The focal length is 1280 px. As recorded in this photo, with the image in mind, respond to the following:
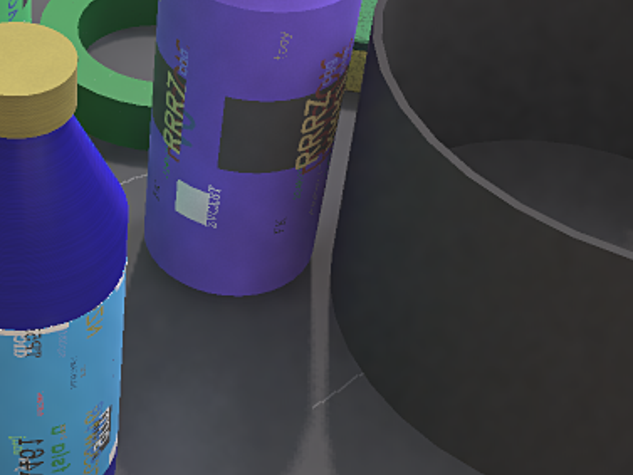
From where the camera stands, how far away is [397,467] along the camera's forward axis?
441 millimetres

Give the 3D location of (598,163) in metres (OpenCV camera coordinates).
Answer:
(0.121, -0.032, 0.569)

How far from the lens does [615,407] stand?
40.2 centimetres

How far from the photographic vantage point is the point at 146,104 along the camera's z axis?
52.5 cm

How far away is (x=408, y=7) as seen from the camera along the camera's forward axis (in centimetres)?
47.6

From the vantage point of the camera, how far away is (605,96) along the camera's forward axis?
55.8 cm

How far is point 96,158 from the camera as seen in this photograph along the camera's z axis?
33.2 centimetres

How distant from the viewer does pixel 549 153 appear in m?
0.570

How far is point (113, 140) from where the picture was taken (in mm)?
540

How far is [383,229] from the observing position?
42.6 cm
